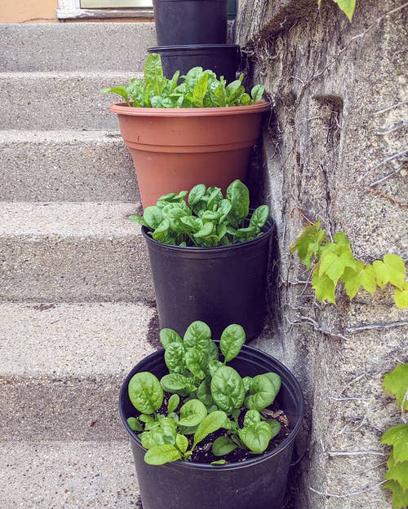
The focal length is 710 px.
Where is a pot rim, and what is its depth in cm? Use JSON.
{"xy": [235, 463], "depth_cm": 113.7}
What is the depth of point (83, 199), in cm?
192.8
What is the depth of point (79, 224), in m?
1.748
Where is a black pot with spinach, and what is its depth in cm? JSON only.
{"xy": [210, 258], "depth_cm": 139.5}
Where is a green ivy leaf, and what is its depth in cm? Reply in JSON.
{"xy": [309, 243], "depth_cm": 120.1}
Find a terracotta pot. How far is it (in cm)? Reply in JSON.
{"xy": [188, 145], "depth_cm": 157.3}
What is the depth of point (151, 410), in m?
1.248
